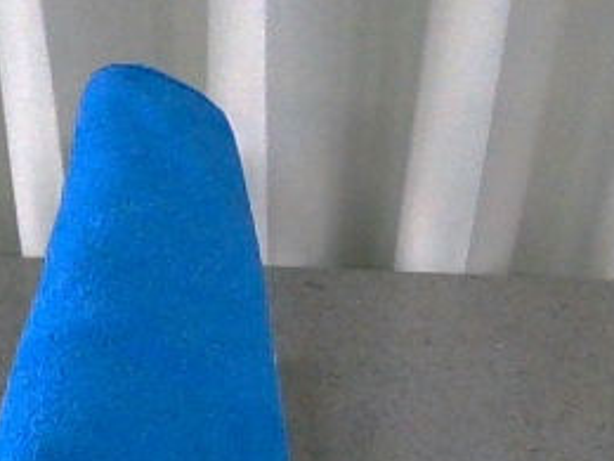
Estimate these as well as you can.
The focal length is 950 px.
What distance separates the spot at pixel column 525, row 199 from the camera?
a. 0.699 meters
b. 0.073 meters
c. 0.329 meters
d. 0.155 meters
a
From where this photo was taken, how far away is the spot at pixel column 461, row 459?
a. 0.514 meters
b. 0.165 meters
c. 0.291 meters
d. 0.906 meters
a
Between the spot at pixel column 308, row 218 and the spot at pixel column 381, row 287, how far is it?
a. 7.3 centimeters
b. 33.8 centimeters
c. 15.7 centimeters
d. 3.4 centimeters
a
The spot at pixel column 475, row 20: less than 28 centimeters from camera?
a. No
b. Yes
a
